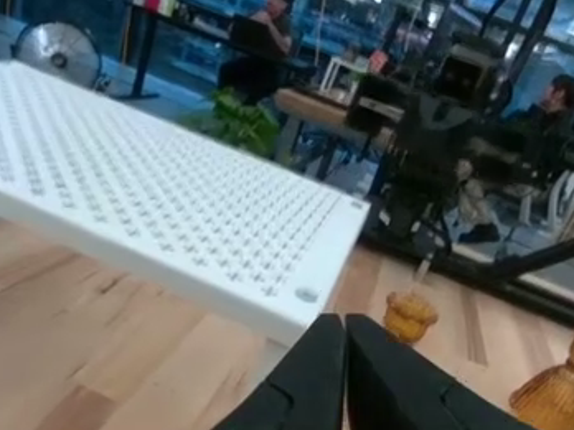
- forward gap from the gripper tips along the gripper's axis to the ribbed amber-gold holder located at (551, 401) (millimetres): 285
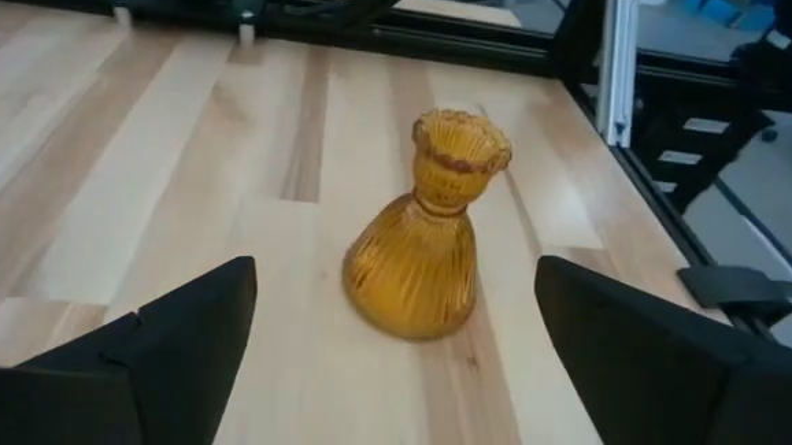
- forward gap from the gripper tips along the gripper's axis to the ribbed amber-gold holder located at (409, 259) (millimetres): 85
